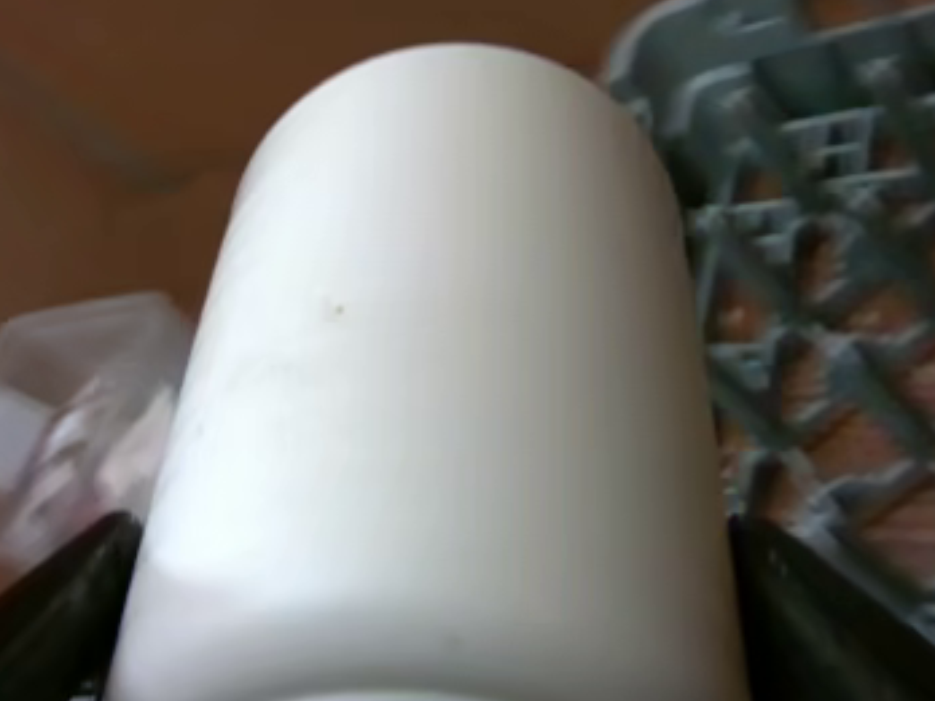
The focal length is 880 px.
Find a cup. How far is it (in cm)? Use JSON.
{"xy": [439, 409], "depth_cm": 7.7}
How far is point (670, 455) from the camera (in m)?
0.083
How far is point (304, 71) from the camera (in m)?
0.693
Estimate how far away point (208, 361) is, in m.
0.094
